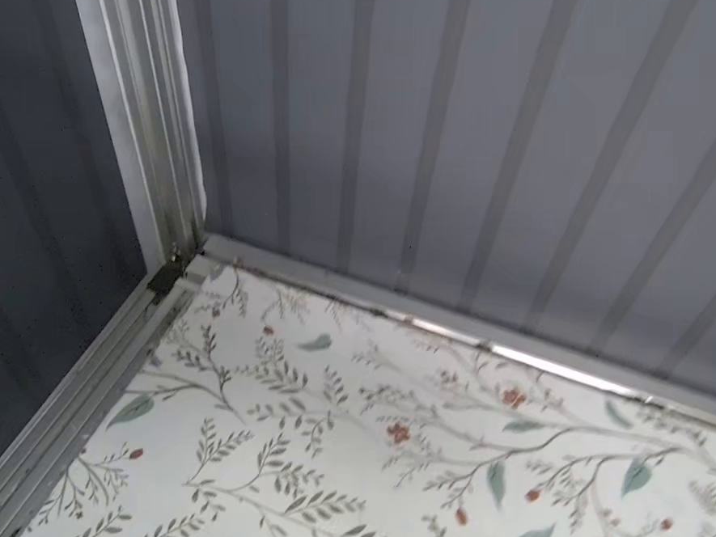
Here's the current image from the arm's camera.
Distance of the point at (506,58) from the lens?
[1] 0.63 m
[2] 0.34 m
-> [2] 0.34 m
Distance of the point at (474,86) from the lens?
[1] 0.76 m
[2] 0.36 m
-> [2] 0.36 m
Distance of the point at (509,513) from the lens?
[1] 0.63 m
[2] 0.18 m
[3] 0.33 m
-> [3] 0.33 m
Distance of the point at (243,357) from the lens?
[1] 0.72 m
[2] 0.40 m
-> [2] 0.40 m
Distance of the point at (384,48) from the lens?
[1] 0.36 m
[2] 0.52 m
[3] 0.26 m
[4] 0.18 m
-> [1] 0.36 m
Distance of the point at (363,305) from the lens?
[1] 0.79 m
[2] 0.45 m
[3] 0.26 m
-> [2] 0.45 m
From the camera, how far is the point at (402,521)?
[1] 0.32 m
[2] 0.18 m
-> [1] 0.32 m
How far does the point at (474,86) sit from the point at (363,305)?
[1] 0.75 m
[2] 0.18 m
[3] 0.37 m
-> [2] 0.18 m
